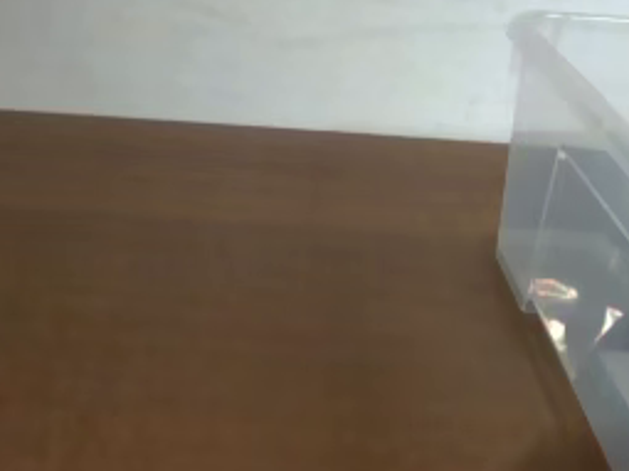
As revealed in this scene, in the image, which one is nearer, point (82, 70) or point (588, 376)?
point (588, 376)

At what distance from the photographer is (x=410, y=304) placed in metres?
0.436

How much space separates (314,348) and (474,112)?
0.995ft

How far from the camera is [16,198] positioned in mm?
494

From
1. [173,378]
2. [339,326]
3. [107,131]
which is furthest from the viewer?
[107,131]

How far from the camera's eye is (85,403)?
345mm

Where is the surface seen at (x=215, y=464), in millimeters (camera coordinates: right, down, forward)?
(-41, 93, 324)

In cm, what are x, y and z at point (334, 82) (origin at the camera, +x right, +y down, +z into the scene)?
(1.4, -11.6, 61.2)

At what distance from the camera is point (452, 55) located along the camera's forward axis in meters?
0.604

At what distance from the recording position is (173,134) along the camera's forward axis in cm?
59.6

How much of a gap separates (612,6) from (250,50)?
26.3cm

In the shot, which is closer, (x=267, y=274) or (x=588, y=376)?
(x=588, y=376)

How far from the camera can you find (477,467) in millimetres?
338

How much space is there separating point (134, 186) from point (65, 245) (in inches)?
3.21

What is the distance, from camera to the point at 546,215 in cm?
41.0

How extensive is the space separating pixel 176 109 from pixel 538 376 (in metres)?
0.352

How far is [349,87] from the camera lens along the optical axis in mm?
613
